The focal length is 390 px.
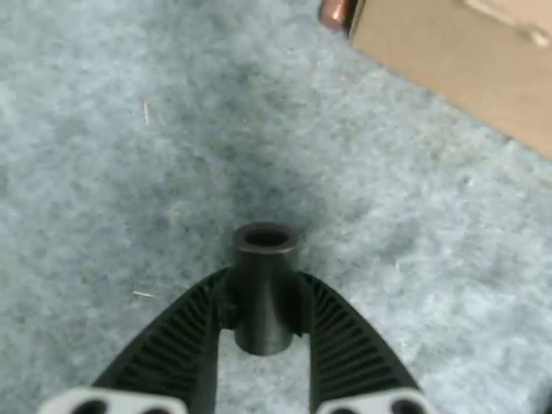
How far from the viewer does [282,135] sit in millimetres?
141

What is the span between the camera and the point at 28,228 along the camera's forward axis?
130 millimetres

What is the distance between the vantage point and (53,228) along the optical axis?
0.130m

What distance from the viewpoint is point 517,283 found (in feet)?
0.451

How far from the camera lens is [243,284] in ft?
0.344

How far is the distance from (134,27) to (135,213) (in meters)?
0.070

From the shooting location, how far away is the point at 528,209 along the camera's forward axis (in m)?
0.142

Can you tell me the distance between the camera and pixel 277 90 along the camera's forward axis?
5.66 inches

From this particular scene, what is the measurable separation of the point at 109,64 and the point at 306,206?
8.8cm

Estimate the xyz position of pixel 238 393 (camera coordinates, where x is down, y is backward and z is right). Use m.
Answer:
(0.060, -0.126, -0.015)

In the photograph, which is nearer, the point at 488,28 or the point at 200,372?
the point at 200,372

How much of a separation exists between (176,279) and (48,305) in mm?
41

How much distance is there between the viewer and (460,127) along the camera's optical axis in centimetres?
14.6

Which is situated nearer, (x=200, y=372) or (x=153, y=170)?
(x=200, y=372)

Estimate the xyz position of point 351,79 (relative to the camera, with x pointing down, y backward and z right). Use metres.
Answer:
(-0.048, -0.146, 0.024)

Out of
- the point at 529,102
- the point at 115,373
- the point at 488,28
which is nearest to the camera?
the point at 115,373

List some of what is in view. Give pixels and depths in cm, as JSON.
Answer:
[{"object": "sleeve", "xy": [263, 254], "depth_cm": 10.0}]
